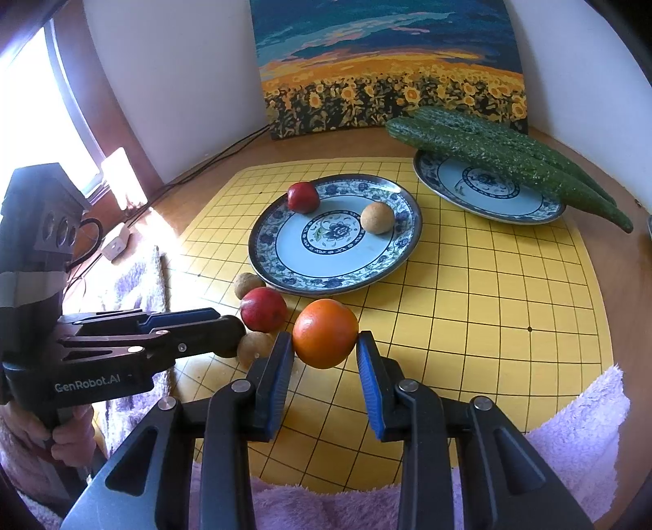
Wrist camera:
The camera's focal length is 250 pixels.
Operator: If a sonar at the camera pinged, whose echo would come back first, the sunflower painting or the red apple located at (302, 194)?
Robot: the red apple
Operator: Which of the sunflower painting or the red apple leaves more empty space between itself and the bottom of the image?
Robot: the sunflower painting
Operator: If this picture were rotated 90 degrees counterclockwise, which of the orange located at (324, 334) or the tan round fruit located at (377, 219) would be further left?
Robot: the tan round fruit
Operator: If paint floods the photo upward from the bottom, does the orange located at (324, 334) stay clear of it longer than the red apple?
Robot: no
